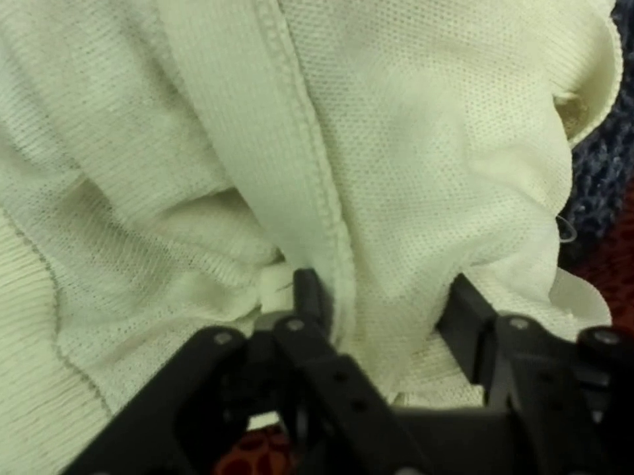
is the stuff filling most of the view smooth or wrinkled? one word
wrinkled
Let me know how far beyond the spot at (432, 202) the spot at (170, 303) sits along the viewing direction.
3.4 cm
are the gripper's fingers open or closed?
at least partly open
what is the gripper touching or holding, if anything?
a cream-white knit fabric
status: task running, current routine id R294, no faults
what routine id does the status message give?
R294
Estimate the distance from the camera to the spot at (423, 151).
14.4 cm
